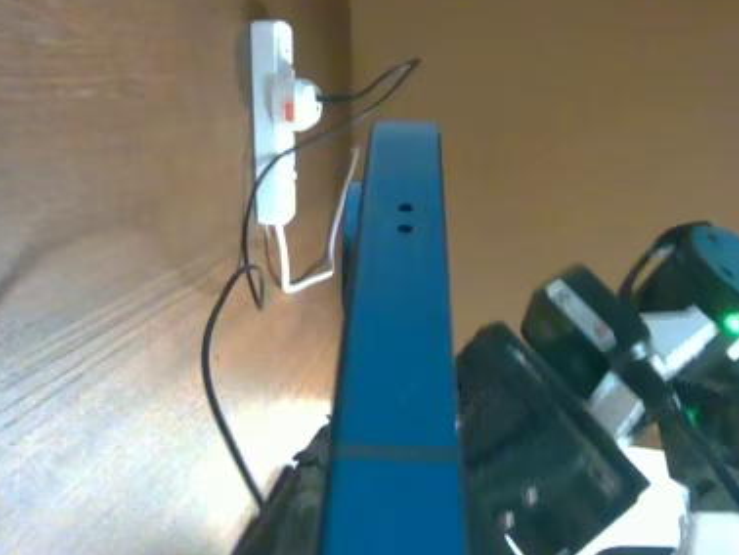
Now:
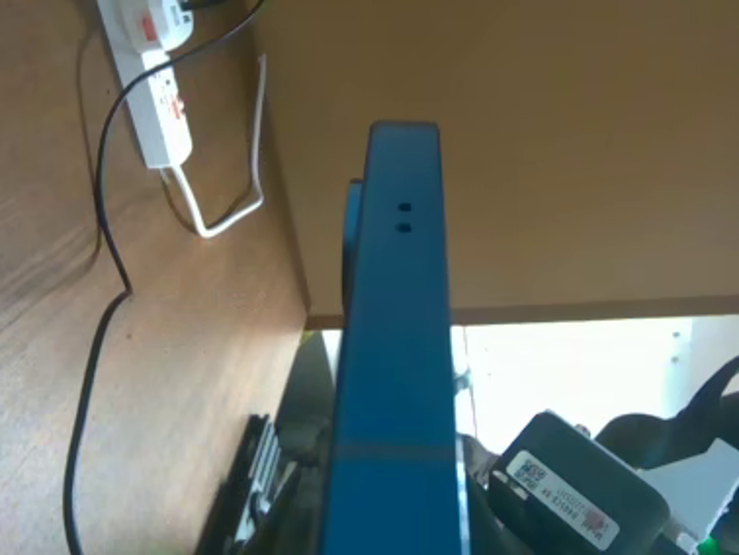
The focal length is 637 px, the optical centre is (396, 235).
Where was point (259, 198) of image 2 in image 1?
[330, 269]
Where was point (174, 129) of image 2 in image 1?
[285, 194]
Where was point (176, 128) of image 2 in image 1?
[287, 193]
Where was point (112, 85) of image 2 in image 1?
[249, 149]
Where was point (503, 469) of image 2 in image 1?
moved
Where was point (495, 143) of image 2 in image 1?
[550, 259]
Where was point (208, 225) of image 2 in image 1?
[290, 281]
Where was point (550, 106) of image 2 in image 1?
[605, 234]
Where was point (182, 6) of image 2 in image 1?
[316, 98]
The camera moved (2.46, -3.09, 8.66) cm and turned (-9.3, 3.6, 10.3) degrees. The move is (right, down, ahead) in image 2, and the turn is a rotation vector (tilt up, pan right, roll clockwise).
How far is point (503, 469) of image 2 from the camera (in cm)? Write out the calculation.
Match in image 1: it moved, so can't triangulate
Depth ≈ 16.9 cm
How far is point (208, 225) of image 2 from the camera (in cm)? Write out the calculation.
Match in image 1: (290, 281)
Lens distortion: small
Without the rotation = (290, 281) rotated by (9.3, -3.6, -10.3) degrees = (249, 200)
Disparity in x = 249 - 208 = 41 px
Pixels from centre = 249 - 396 = -147 px
Depth = (focal length × move right - pixels from centre × move ahead) / disparity = (637 × 2.46 - (-147) × 8.66) / 41 = (1567.02 - (-1273.02)) / 41 = 2840.04 / 41 = 69.3 cm
